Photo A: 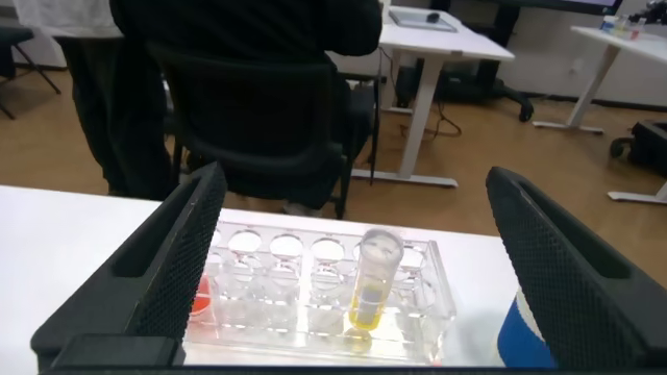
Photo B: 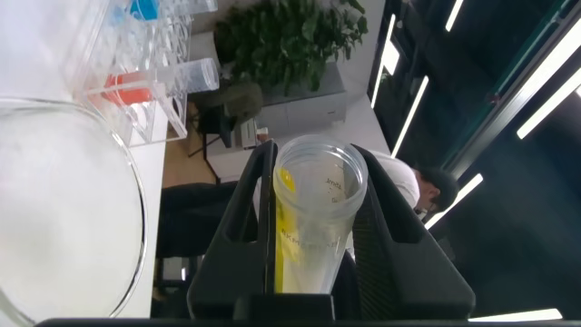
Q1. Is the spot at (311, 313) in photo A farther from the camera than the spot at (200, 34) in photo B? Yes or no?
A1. No

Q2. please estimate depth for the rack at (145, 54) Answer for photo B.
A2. 15.4in

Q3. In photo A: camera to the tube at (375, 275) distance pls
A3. 9.4in

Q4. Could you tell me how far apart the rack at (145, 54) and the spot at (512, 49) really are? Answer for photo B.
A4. 157.9in

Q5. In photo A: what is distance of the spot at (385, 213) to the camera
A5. 62.4in

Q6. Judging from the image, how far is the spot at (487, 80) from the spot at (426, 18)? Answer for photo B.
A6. 57.2in

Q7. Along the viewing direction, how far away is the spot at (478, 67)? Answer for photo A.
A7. 108.7in

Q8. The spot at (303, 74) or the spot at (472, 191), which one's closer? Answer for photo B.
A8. The spot at (303, 74)

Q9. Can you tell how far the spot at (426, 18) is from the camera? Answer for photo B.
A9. 170.4in

